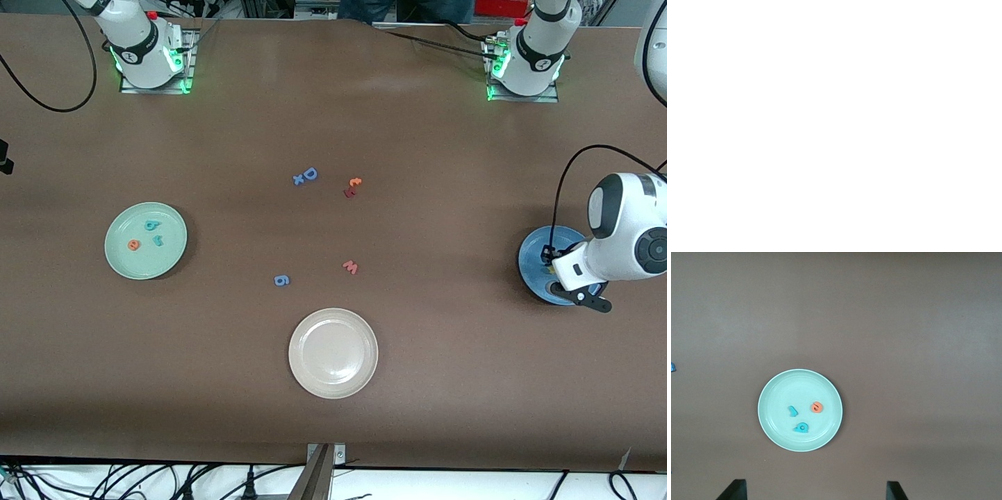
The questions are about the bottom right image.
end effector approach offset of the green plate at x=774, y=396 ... 41.3cm
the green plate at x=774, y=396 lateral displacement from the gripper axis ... left 12.8cm
